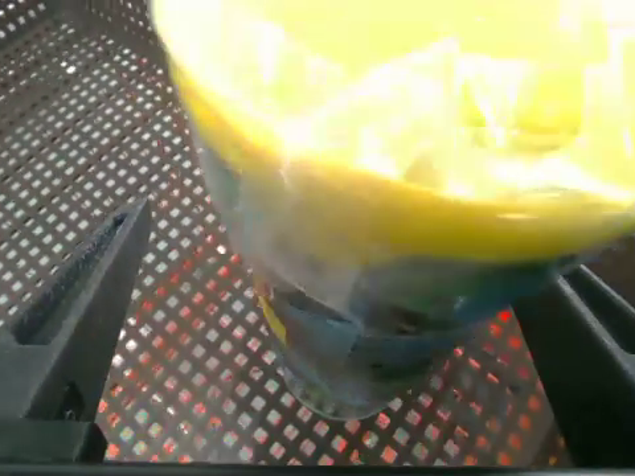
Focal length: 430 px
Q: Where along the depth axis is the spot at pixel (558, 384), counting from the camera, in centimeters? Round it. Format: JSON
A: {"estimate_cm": 10}
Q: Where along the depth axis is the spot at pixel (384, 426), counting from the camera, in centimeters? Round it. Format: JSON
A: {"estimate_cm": 22}
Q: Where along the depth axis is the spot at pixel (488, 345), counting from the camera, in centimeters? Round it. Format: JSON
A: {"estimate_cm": 23}
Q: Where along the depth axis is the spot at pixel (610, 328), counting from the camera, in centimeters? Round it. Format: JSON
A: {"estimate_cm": 9}
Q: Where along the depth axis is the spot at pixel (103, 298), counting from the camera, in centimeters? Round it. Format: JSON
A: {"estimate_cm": 9}
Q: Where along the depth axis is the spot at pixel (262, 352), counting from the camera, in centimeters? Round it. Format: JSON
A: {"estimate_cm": 23}
